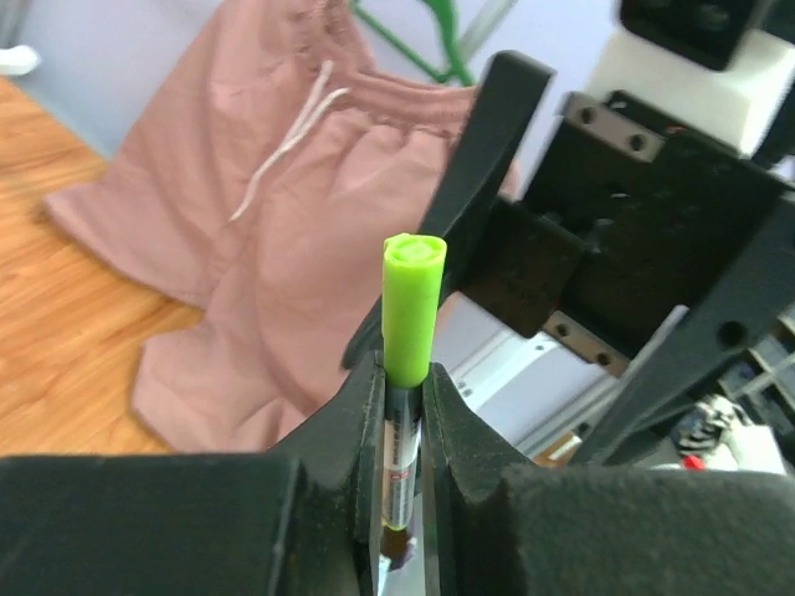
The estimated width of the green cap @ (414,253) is 1 centimetre.
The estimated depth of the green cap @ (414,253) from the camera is 10 centimetres.
